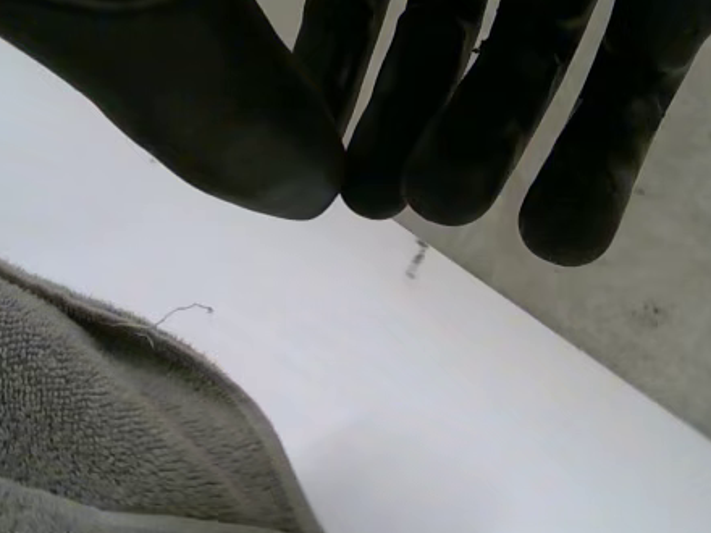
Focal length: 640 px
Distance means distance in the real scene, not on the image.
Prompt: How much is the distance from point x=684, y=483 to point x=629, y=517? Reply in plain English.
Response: approx 4 in

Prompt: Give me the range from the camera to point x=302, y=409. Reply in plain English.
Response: It's roughly 15 in from the lens.

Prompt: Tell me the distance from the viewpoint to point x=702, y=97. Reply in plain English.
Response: Point x=702, y=97 sits about 23 in away.

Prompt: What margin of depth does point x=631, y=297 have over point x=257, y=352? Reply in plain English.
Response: It's 9 in deeper.

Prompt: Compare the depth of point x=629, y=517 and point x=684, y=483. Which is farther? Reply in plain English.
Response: Point x=684, y=483 is the farther one.

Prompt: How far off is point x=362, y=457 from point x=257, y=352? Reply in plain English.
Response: Approximately 4 in.

